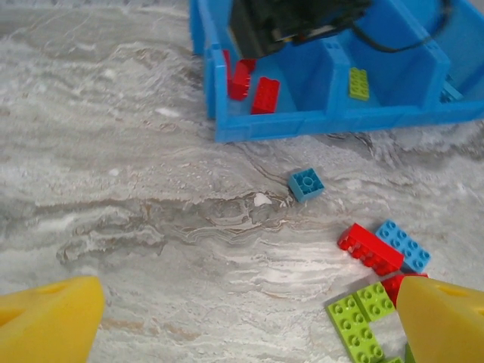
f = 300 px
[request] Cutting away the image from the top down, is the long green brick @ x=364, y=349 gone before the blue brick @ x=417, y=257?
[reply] no
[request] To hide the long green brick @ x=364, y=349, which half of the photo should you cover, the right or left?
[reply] right
